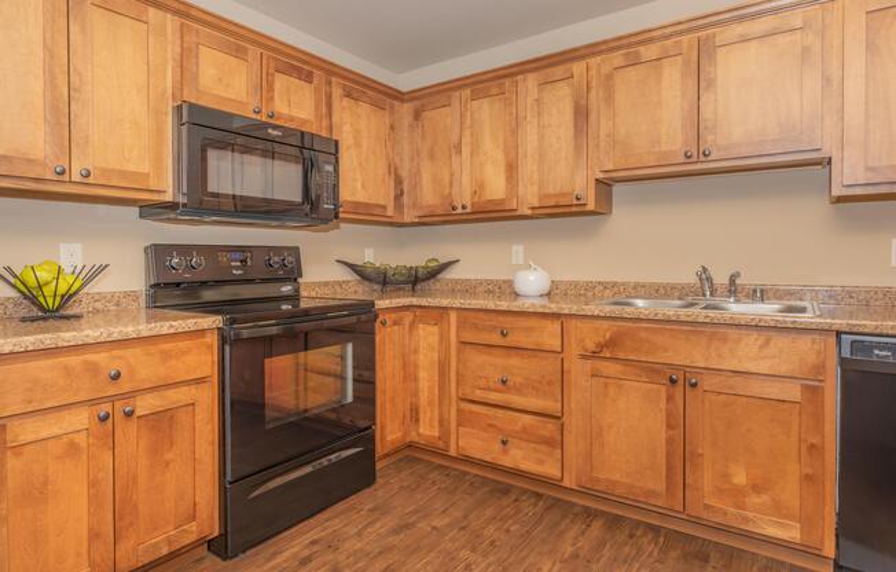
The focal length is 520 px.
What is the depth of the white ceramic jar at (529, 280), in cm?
277.7
